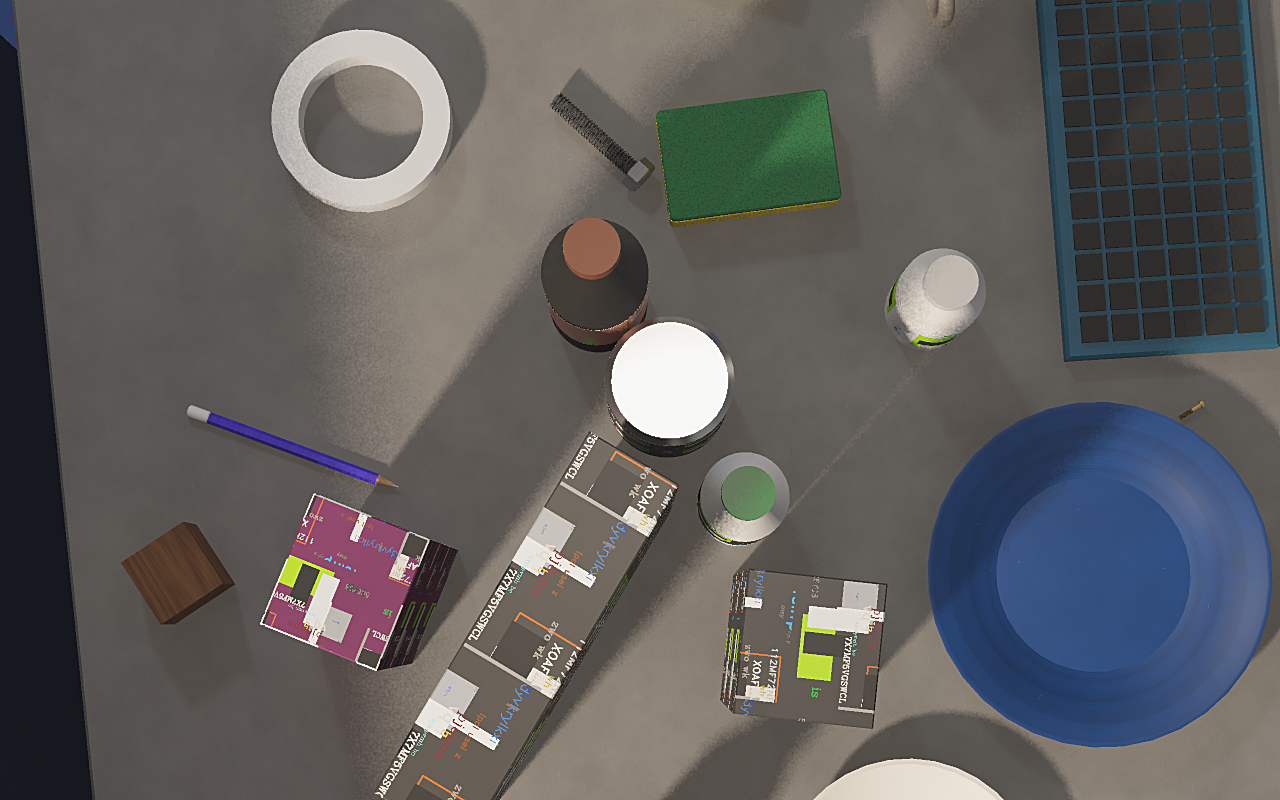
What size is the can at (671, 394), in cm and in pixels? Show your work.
Physical size ≈ 8.2 cm
Edge pixels: (660, 317), (680, 455)
Size in the image = √((680 − 660)² + (455 − 317)²) = 139 px
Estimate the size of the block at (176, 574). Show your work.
Physical size ≈ 4.8 cm
Edge pixels: (143, 596), (212, 551)
Size in the image = √((212 − 143)² + (596 − 551)²) = 82 px
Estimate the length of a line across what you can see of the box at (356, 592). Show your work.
Physical size ≈ 7.3 cm
Edge pixels: (333, 652), (385, 521)
Size in the image = √((385 − 333)² + (652 − 521)²) = 141 px
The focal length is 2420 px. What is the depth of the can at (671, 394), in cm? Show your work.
Depth = focal length × physical size ÷ size in the image = 2420 × 8.2 ÷ 139 = 142.8 cm
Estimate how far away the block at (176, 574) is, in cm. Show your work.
Depth = focal length × physical size ÷ size in the image = 2420 × 4.8 ÷ 82 = 141.7 cm
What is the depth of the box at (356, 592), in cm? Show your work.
Depth = focal length × physical size ÷ size in the image = 2420 × 7.3 ÷ 141 = 125.3 cm
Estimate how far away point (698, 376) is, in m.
1.368
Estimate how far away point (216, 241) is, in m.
1.485
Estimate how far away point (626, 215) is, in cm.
148.7
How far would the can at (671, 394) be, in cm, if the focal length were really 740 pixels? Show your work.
Depth = focal length × physical size ÷ size in the image = 740 × 8.2 ÷ 139 = 43.7 cm
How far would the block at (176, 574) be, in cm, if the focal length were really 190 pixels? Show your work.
Depth = focal length × physical size ÷ size in the image = 190 × 4.8 ÷ 82 = 11.1 cm
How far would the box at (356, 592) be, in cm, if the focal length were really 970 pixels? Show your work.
Depth = focal length × physical size ÷ size in the image = 970 × 7.3 ÷ 141 = 50.2 cm
